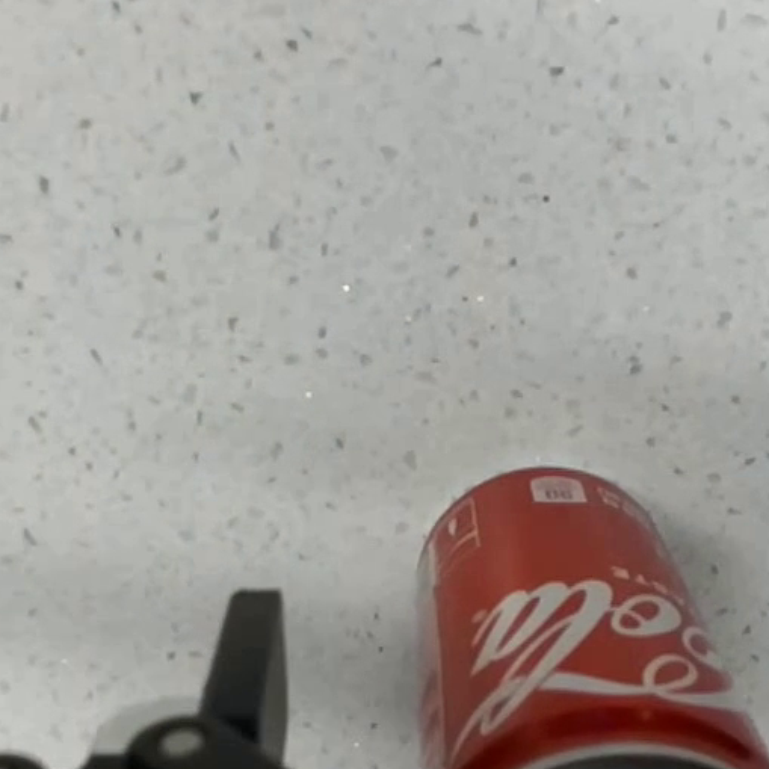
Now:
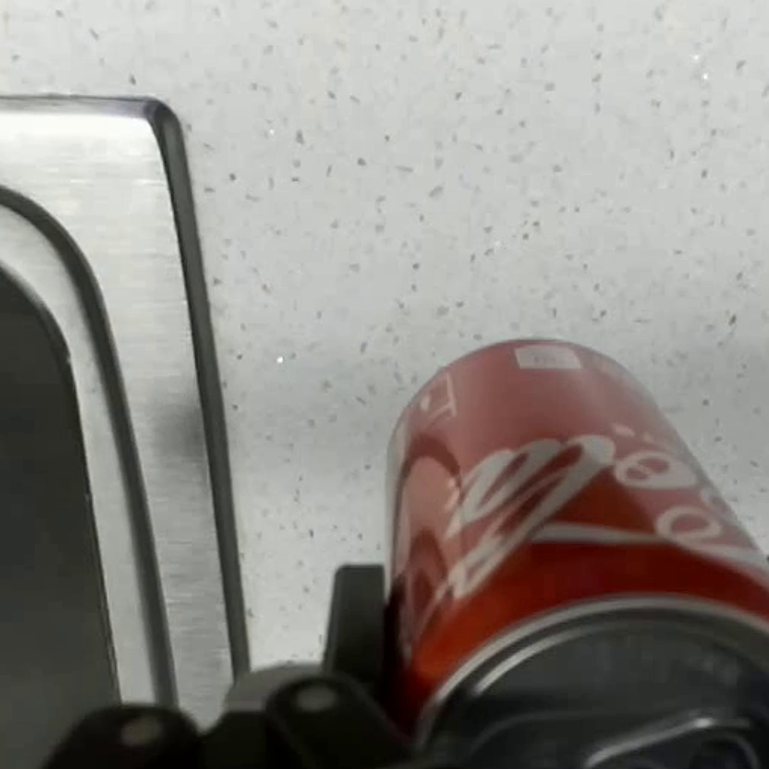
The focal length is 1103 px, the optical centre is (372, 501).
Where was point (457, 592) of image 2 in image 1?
moved
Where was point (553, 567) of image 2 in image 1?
moved
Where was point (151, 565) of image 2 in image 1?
out of view
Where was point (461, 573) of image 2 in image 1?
moved
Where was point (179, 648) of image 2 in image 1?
out of view
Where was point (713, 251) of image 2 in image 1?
out of view
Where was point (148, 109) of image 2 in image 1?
out of view
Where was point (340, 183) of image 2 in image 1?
out of view
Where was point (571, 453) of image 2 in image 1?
moved
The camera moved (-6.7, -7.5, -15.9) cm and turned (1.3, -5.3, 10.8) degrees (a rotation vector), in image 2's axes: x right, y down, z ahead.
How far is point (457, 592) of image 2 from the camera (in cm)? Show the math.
Same point in image 1: it moved, so can't triangulate
Estimated depth ~ 14.1 cm
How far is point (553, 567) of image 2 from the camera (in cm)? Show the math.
Same point in image 1: it moved, so can't triangulate
Estimated depth ~ 13.6 cm
